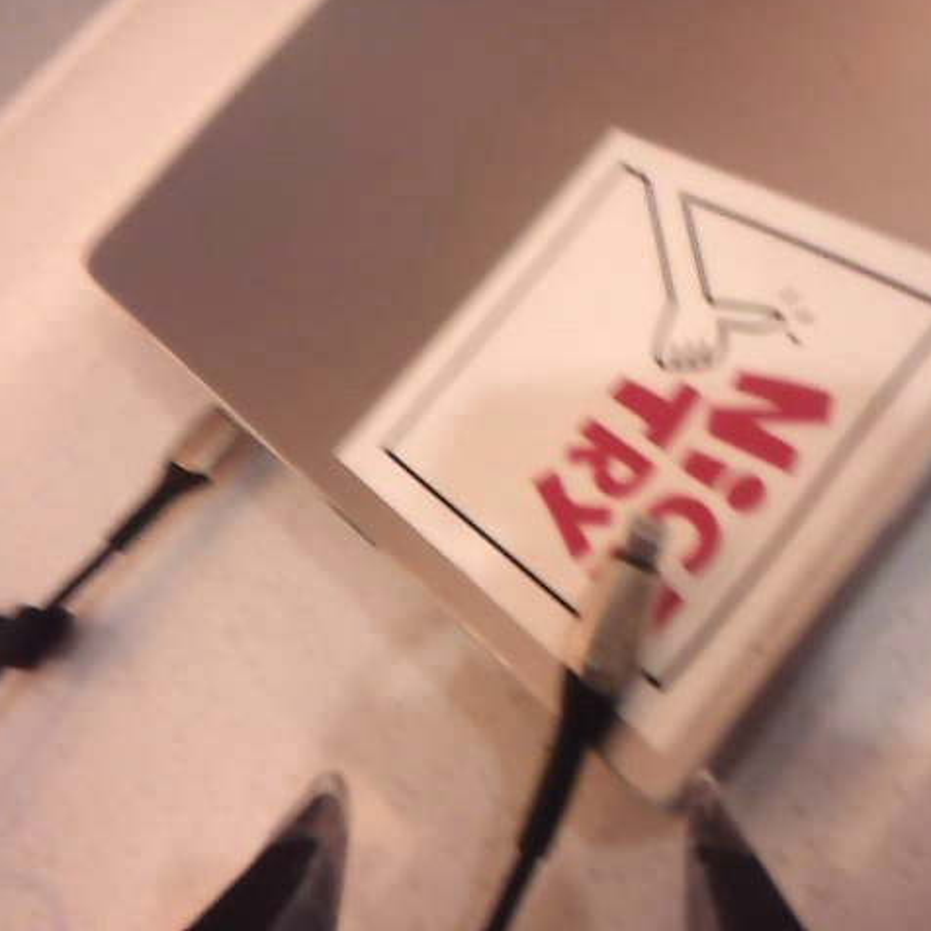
quick check: the red-lettered sticker near [687, 433] left or right of the tool tip

I'm going with right.

In the tool frame, what's the up/down move from the current aim to the red-lettered sticker near [687, 433] (inches)?

The red-lettered sticker near [687, 433] is 0.4 in up.

gripper pushed 1.2 in where it points... still short of the red-lettered sticker near [687, 433]? (yes/no)

Yes.

